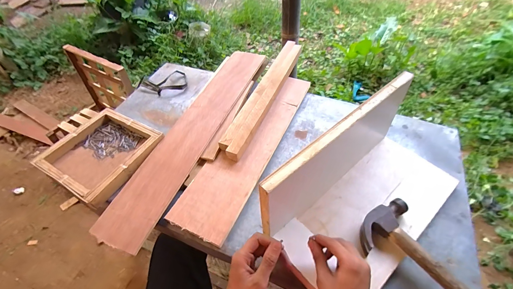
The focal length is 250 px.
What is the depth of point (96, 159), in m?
0.61
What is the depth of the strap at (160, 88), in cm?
83.5
